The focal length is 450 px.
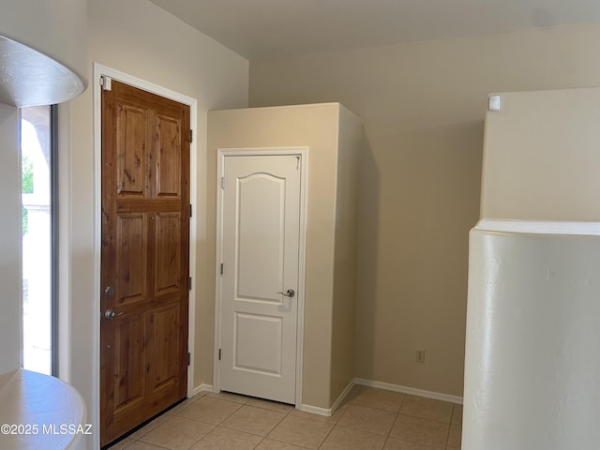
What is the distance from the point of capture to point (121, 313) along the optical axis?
2918 mm

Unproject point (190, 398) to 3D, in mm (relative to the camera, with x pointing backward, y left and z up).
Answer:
(-3627, 878, -1399)

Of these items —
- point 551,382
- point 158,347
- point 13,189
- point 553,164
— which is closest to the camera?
point 551,382

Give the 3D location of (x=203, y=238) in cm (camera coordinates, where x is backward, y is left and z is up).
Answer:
(-371, 79, -11)

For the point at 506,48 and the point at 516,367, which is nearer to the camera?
the point at 516,367

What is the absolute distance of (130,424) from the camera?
305 centimetres

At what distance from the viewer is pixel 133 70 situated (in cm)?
290

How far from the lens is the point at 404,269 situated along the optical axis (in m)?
3.81

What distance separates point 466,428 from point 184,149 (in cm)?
286

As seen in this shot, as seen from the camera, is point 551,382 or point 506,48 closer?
point 551,382

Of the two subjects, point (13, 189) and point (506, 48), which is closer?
point (13, 189)

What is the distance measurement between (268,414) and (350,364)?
866 millimetres

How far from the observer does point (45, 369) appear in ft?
8.39

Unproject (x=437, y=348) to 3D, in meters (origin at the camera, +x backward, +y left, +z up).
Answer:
(-3.76, -1.14, -1.03)

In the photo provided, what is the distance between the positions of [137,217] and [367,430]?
7.22 feet

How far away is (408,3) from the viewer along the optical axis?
2967 millimetres

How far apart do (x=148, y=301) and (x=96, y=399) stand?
2.26 ft

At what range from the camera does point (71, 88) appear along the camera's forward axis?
1164 millimetres

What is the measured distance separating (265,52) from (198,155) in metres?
1.18

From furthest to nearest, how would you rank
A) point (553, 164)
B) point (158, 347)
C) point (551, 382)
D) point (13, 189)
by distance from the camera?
point (158, 347)
point (553, 164)
point (13, 189)
point (551, 382)

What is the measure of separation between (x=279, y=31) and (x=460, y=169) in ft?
5.87

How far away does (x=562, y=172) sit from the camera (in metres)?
2.57

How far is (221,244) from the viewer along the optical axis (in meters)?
3.71
